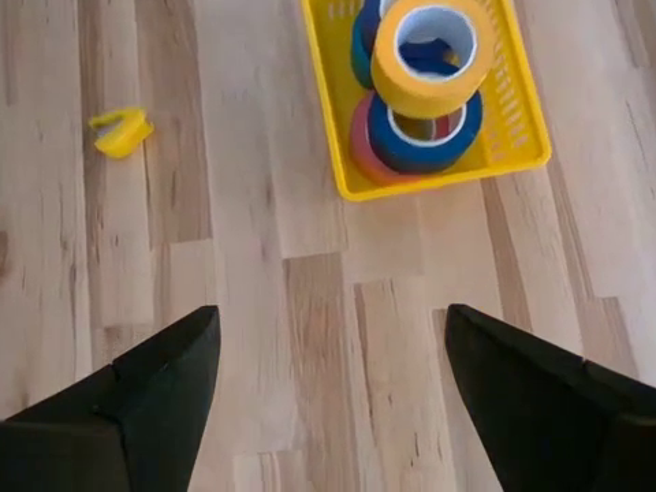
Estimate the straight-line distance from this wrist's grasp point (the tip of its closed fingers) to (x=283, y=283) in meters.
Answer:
0.18

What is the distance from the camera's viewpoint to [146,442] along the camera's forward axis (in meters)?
0.06

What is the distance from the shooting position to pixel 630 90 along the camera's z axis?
0.30 meters

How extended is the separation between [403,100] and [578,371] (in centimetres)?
18.5

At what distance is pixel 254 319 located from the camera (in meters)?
0.28

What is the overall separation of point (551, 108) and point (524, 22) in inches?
2.53

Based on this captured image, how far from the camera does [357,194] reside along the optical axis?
23.4 cm

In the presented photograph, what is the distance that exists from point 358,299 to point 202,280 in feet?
0.33

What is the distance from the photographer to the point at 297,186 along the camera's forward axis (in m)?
0.29

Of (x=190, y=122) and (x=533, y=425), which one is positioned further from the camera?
(x=190, y=122)

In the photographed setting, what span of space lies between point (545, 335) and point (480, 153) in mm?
120

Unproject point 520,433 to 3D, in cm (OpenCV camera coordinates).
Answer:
(3.4, 3.3, 8.1)

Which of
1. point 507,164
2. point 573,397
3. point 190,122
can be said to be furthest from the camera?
point 190,122

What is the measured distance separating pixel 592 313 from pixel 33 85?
41.0 cm

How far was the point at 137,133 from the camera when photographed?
0.946ft

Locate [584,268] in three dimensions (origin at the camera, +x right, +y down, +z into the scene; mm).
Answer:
(159, 14, 286)

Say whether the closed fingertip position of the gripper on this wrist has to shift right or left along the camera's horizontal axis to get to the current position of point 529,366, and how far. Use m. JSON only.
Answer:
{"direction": "right", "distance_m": 0.031}

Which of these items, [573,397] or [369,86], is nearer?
[573,397]

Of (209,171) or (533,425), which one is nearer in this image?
(533,425)

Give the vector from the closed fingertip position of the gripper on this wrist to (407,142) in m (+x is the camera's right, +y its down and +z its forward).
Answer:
(0.040, -0.075, 0.135)

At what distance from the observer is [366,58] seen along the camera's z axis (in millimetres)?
274

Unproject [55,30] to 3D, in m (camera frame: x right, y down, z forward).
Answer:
(-0.203, -0.160, 0.312)

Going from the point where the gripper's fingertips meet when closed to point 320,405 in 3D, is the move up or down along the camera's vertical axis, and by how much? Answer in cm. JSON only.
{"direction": "down", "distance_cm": 8.0}

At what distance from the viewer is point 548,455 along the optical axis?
0.07 metres

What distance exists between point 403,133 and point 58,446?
0.23m

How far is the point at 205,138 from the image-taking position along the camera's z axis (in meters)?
0.30

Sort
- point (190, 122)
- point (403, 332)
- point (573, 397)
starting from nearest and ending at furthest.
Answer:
point (573, 397)
point (403, 332)
point (190, 122)
